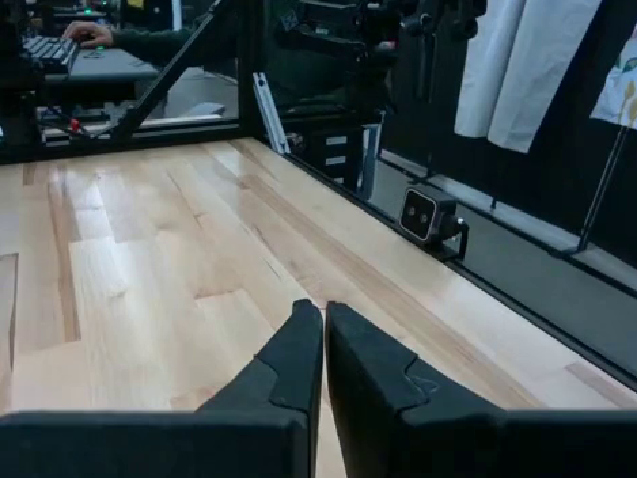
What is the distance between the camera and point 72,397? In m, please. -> 0.26 m
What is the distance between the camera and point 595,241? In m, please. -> 2.27 m
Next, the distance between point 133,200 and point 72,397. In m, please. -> 0.30 m
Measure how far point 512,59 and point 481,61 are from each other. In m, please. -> 0.16 m
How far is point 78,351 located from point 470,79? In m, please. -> 2.72 m
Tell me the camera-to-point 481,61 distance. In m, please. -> 2.50 m
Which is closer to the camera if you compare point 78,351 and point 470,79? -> point 78,351
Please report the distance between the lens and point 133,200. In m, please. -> 0.52 m
